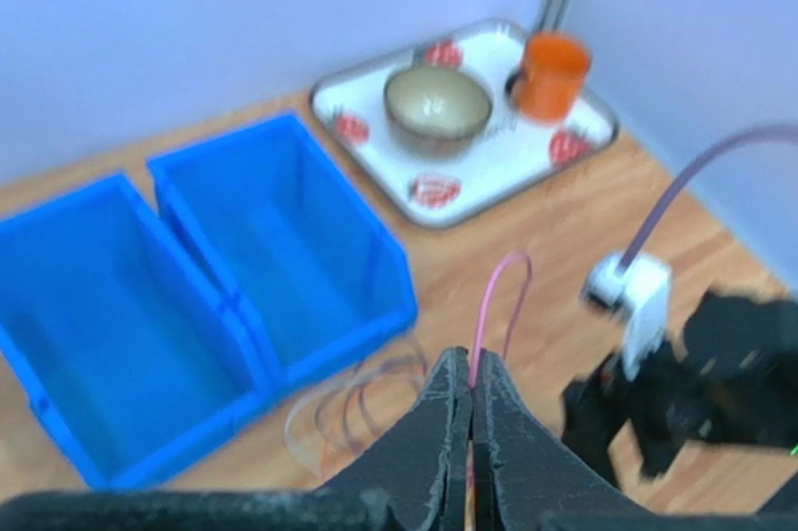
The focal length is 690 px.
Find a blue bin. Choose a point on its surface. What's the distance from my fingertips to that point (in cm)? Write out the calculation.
Where the fingertips would meet: pixel (471, 365), depth ~ 14.9 cm
Blue bin: pixel (265, 211), depth ~ 74.9 cm
Forward = object depth - fingertip depth = 74.9 - 14.9 = 60.0 cm
Right of the fingertips ~ -22.9 cm
Down from the fingertips ~ -9.4 cm
Distance = sqrt(forward**2 + right**2 + down**2) = sqrt(60.0**2 + (-22.9)**2 + (-9.4)**2) = 64.9 cm
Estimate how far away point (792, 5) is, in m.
0.76
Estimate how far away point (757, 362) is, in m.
0.36
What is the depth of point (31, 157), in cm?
70.5
